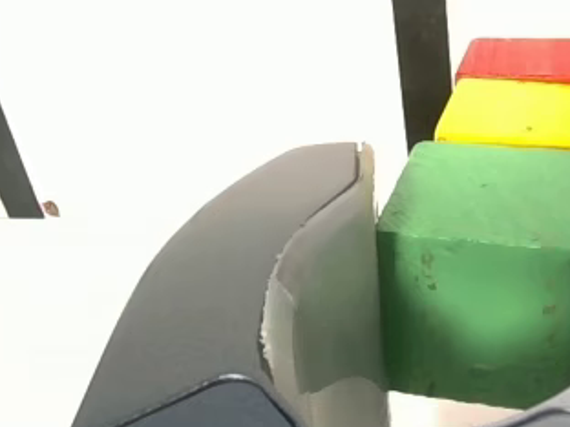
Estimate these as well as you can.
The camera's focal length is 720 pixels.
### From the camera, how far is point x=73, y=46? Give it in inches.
Depth: 11.2 inches.

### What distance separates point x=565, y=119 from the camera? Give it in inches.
Depth: 6.3 inches.

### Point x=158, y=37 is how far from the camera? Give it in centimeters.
Roughly 26.9 centimeters.

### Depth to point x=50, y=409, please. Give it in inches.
About 15.8 inches.

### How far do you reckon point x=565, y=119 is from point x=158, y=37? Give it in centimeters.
Around 16.1 centimeters.

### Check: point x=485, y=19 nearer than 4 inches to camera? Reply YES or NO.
NO

